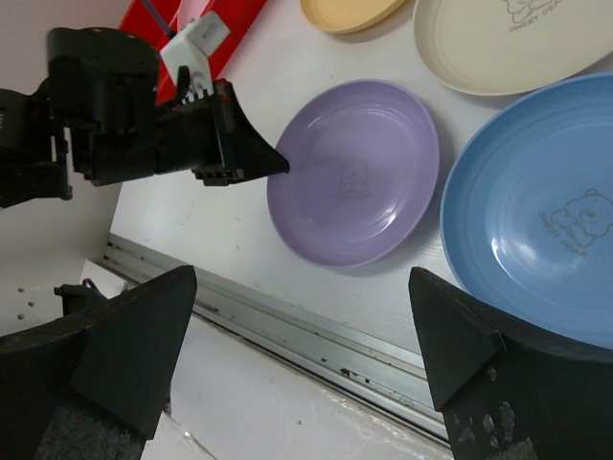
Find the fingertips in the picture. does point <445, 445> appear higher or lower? lower
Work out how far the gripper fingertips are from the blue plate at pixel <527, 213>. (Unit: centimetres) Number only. 23.1
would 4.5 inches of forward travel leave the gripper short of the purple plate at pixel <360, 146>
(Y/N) Y
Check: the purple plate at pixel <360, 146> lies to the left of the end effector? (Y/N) N
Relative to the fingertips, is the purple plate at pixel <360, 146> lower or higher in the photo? higher
